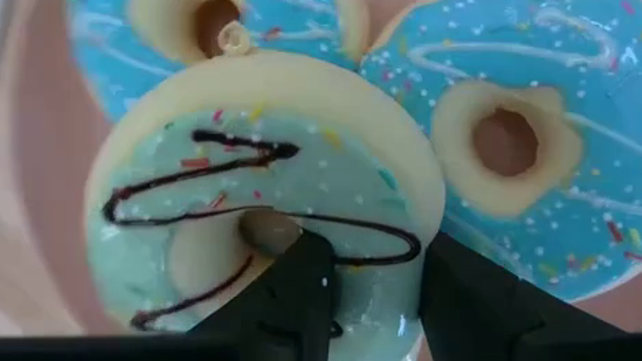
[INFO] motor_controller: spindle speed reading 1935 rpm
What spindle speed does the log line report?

The log line reports a spindle speed of 1935 rpm.

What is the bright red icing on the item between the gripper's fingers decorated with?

The icing is pale green, not red; it has sprinkles and a dark drizzle.

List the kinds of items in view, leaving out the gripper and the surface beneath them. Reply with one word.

Donuts

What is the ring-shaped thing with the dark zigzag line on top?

It is a donut, or a toy made to look like one.

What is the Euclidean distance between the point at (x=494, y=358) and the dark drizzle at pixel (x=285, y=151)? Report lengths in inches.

Straight line: 1.9 in.

